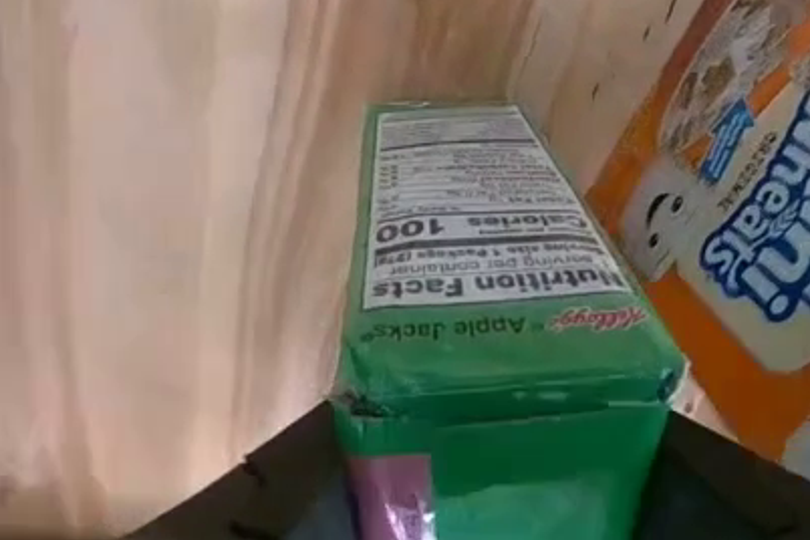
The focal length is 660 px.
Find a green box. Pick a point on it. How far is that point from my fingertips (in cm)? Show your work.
Where the fingertips would meet: pixel (492, 403), depth ~ 10.9 cm
Green box: pixel (500, 349), depth ~ 7.6 cm
Ahead = object depth - fingertip depth = 7.6 - 10.9 = -3.3 cm
Right of the fingertips ~ -0.2 cm
Down from the fingertips ~ -1.2 cm
Total distance = sqrt(ahead**2 + right**2 + down**2) = sqrt((-3.3)**2 + (-0.2)**2 + (-1.2)**2) = 3.5 cm
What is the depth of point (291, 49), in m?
0.169
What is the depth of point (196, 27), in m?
0.164
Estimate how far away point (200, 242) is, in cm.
19.3
